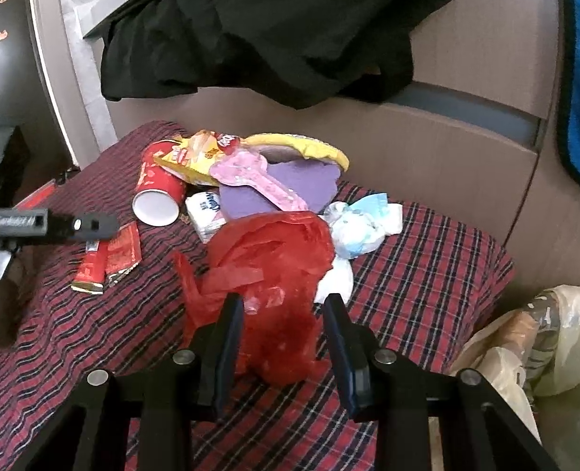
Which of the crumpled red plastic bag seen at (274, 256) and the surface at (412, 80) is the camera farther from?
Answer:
The surface at (412, 80) is the farther one.
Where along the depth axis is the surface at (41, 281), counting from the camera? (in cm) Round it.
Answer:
I'd estimate 23 cm.
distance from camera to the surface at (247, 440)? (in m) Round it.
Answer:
Looks like 0.13 m.
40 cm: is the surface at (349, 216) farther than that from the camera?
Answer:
No
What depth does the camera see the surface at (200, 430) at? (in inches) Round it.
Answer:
Approximately 5 in.
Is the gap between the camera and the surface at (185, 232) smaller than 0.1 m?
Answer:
No
